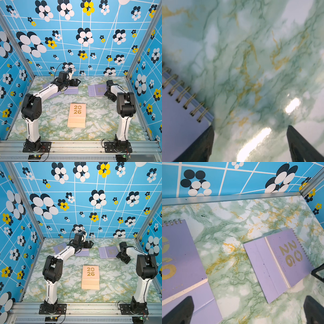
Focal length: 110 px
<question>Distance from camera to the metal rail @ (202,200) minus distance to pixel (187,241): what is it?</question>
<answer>0.089 m</answer>
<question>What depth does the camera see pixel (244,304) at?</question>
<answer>0.254 m</answer>
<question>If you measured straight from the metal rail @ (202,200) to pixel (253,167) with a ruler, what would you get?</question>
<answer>0.181 m</answer>
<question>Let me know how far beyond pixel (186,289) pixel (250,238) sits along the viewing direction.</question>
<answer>0.120 m</answer>
